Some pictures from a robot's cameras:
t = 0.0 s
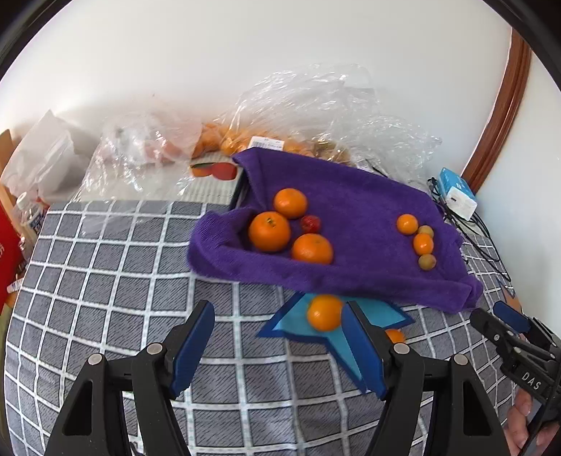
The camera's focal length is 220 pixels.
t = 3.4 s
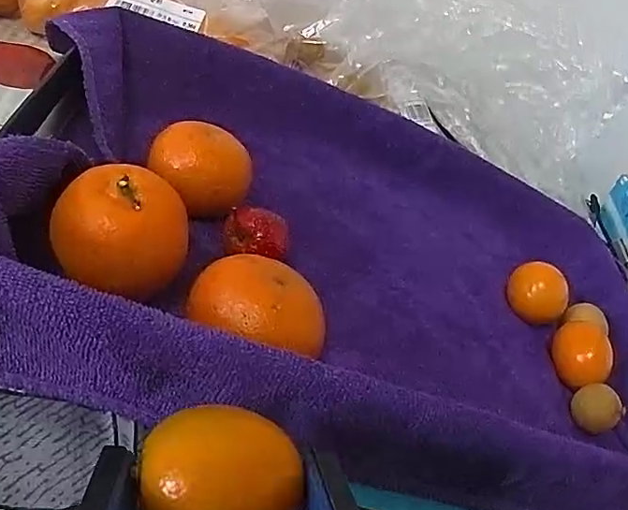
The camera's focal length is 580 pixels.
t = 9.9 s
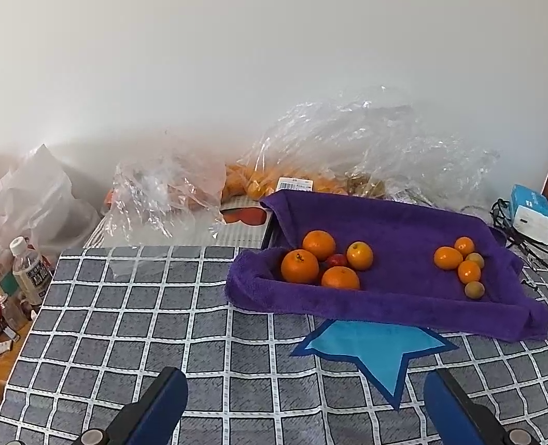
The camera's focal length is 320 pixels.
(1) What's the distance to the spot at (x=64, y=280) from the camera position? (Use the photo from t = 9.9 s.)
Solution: approximately 13.7 in
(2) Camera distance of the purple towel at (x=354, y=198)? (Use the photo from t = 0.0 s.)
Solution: approximately 13.3 in
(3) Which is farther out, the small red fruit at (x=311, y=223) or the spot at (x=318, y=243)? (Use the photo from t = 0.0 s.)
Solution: the small red fruit at (x=311, y=223)
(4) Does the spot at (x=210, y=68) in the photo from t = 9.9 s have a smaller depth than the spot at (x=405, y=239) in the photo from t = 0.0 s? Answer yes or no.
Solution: no
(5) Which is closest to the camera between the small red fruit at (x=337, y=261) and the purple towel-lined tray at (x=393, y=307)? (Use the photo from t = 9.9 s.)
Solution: the purple towel-lined tray
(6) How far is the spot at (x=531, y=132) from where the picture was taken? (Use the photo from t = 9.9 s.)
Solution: approximately 20.6 in
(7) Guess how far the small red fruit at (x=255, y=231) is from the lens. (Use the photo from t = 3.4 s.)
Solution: approximately 7.8 in
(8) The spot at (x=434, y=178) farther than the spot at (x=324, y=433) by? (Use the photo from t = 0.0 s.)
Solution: approximately 14.7 in
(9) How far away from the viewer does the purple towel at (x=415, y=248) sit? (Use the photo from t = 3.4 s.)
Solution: approximately 11.0 in
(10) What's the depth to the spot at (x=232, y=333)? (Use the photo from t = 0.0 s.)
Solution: approximately 6.7 in
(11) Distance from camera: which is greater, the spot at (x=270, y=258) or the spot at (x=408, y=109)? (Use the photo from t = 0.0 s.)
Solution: the spot at (x=408, y=109)
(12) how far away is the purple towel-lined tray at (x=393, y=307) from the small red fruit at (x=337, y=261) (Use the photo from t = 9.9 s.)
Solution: approximately 3.6 in
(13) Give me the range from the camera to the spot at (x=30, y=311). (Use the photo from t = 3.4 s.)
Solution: approximately 4.6 in
